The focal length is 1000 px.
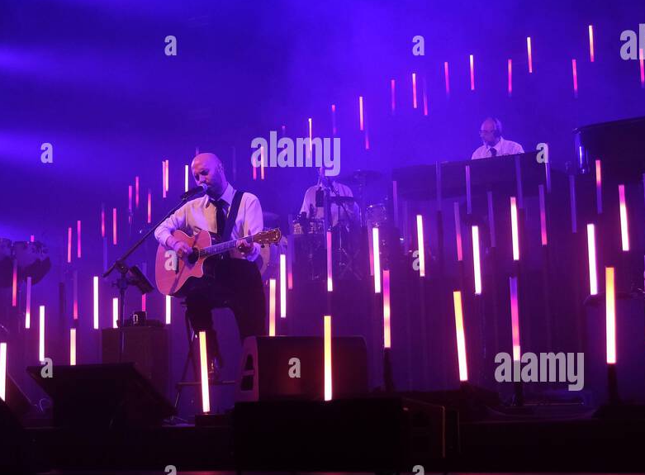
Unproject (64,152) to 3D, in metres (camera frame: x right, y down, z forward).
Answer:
(-2.96, -0.97, 11.31)

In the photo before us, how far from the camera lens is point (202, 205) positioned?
7.00m

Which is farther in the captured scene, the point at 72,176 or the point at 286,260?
the point at 72,176

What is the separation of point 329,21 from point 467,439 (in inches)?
336

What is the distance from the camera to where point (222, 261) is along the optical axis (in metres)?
6.75

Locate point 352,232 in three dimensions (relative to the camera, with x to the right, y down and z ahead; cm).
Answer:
(24, -4, 807)

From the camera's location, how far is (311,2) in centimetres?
1165

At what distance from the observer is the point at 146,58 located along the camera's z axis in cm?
1157

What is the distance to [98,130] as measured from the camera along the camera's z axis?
37.6 ft

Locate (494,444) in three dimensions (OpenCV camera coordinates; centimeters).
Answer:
(65, 79, 385)

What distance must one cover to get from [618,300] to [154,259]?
5.09 metres

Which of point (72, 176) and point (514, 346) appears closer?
point (514, 346)

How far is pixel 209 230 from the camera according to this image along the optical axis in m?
6.96

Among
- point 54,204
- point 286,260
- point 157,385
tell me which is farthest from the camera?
point 54,204

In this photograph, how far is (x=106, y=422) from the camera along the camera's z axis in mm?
4490

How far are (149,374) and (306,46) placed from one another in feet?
19.6

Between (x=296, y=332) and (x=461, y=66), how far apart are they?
4.95 m

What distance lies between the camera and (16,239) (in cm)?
1102

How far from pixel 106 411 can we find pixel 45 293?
5538 millimetres

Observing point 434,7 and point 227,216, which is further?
point 434,7

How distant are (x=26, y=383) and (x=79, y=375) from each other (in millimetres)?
3851

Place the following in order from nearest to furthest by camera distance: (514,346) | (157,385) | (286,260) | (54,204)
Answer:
(514,346)
(157,385)
(286,260)
(54,204)

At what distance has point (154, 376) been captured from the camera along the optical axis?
22.7ft
